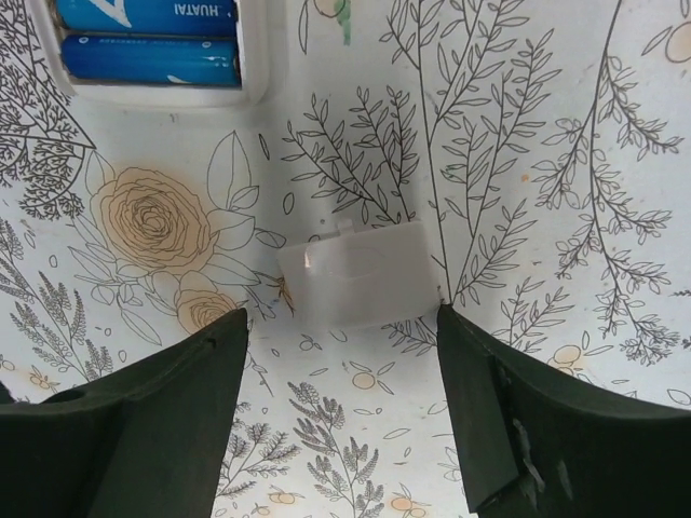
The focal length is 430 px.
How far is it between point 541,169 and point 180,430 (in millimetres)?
115

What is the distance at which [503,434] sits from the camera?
0.285 ft

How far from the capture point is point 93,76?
0.106 metres

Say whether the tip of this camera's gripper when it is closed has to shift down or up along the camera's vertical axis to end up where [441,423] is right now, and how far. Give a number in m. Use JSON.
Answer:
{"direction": "down", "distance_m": 0.049}

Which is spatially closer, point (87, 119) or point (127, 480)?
point (127, 480)

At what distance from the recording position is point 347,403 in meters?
0.179

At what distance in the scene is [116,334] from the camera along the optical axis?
171 millimetres

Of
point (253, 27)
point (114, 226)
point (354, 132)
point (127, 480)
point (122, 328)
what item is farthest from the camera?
point (122, 328)

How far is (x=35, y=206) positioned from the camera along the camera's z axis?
0.469ft

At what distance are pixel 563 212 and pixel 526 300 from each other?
0.033 m

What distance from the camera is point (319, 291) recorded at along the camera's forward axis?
14.9cm

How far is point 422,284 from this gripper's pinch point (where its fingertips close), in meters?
0.030

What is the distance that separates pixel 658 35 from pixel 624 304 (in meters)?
0.082

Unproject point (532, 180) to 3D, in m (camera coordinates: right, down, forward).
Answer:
(0.054, -0.024, 0.123)

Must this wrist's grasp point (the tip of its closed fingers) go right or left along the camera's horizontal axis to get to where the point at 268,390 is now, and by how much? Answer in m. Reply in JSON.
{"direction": "left", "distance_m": 0.031}

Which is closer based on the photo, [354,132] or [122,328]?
[354,132]

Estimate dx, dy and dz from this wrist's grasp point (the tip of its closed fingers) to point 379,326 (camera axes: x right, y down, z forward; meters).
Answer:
(0.014, 0.004, 0.007)

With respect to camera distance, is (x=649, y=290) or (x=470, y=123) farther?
(x=649, y=290)

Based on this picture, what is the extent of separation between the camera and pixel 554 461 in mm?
66

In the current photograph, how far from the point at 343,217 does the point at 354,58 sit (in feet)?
0.151

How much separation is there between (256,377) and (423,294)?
8.0cm

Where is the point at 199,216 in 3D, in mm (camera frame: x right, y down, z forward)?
(-48, -16, 139)

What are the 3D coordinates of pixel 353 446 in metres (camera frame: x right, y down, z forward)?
(0.004, 0.084, 0.194)

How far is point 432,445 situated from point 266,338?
0.295ft

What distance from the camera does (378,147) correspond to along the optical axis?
122 millimetres

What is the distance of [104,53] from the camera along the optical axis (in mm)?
102

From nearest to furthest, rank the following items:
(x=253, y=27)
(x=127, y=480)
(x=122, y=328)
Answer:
(x=127, y=480) < (x=253, y=27) < (x=122, y=328)
